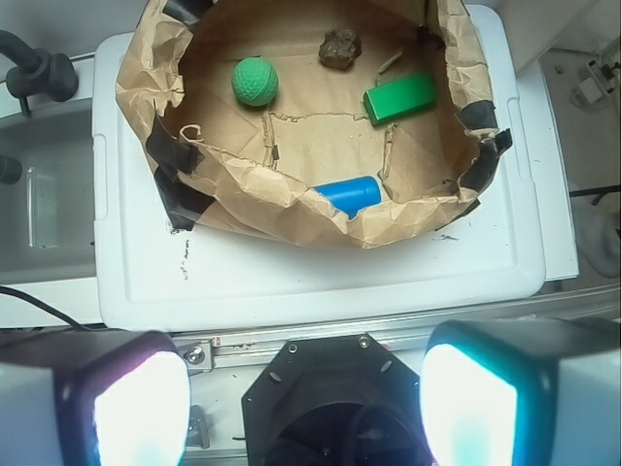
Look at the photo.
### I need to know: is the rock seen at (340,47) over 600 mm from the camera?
No

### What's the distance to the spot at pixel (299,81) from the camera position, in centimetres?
Along the camera's viewing axis, the spot at pixel (299,81) is 31.2 cm out.

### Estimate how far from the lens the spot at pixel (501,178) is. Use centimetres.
Relative to the camera, the spot at pixel (501,178) sits at a depth of 31.8 cm.

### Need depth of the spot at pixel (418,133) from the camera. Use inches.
Seen from the camera, the spot at pixel (418,133) lies at a depth of 11.9 in.

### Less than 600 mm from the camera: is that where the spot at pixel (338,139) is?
Yes

